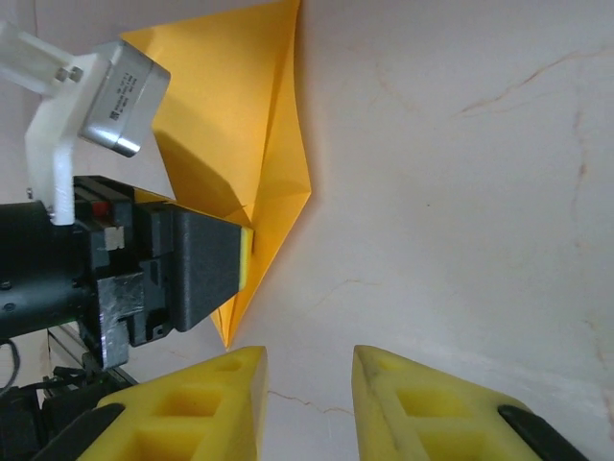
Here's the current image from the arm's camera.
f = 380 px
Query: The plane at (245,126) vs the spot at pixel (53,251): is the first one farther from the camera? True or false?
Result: True
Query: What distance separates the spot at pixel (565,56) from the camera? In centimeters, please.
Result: 11.6
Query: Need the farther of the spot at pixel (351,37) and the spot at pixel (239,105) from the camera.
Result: spot at pixel (239,105)
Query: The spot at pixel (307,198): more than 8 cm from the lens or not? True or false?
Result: True
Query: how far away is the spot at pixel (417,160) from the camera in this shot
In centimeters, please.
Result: 15.3
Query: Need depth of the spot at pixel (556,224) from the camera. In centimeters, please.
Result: 12.1
